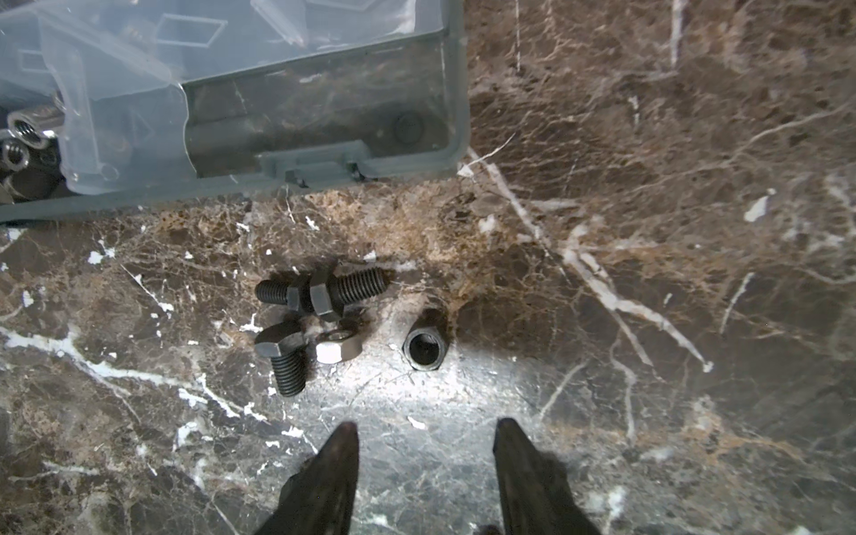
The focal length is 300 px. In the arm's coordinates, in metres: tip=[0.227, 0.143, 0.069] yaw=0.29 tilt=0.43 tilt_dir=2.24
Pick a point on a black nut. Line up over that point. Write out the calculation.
Black nut: at (424, 349)
Spot straight below the gripper: (448, 362)
Gap right in the image ≈ -0.011 m
Gap up in the image ≈ 0.009 m
Image right, in the arm's axes = (cos(yaw), sin(yaw)) = (cos(0.29), sin(0.29)) = (0.958, 0.286)
Image up, in the arm's axes = (-sin(yaw), cos(yaw)) = (-0.286, 0.958)
Move = gap right × image right + gap up × image up = -0.011 × (0.958, 0.286) + 0.009 × (-0.286, 0.958) = (-0.013, 0.005) m
Goal = tip + move = (0.227, 0.143) + (-0.013, 0.005) = (0.214, 0.148) m
Distance to move = √((-0.013)² + 0.005²) = 0.014 m
Already lined up (within 0.02 m)? 0.014 < 0.02, so yes
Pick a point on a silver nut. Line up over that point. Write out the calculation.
Silver nut: at (335, 347)
Spot straight below the gripper: (448, 362)
Gap right in the image ≈ -0.051 m
Gap up in the image ≈ 0.012 m
Image right, in the arm's axes = (cos(yaw), sin(yaw)) = (cos(0.29), sin(0.29)) = (0.958, 0.286)
Image up, in the arm's axes = (-sin(yaw), cos(yaw)) = (-0.286, 0.958)
Move = gap right × image right + gap up × image up = -0.051 × (0.958, 0.286) + 0.012 × (-0.286, 0.958) = (-0.052, -0.003) m
Goal = tip + move = (0.227, 0.143) + (-0.052, -0.003) = (0.175, 0.140) m
Distance to move = √((-0.052)² + (-0.003)²) = 0.052 m
Already lined up (within 0.02 m)? 0.052 ≥ 0.02, so no
